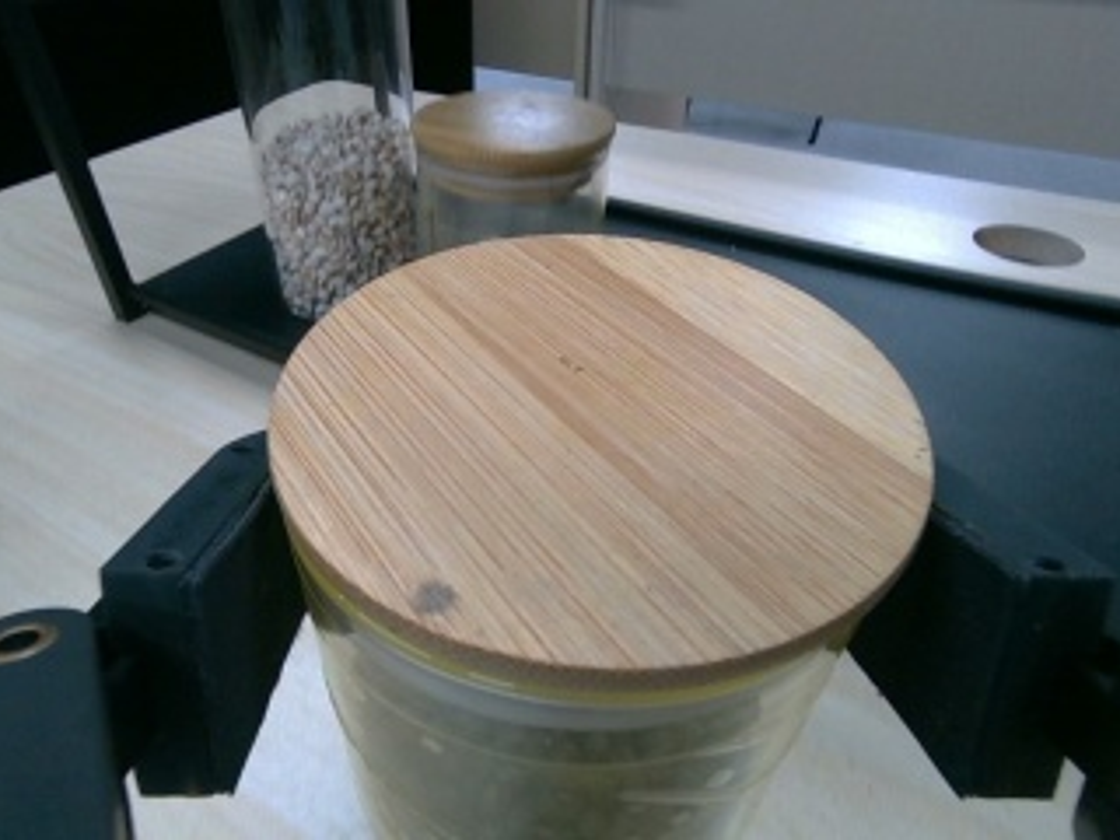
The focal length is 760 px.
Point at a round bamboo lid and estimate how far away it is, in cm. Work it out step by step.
Pixel: (603, 446)
Endpoints: (274, 463), (929, 463)
Size in the image = 929 - 274 = 655 px
True size ≈ 6.7 cm
Depth = focal length × true size / size in the image = 760 × 6.7 / 655 = 7.8 cm
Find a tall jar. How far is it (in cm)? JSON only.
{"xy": [320, 50], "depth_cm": 28.7}
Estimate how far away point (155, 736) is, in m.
0.07
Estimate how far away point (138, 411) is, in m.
0.35
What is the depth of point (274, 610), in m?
0.09
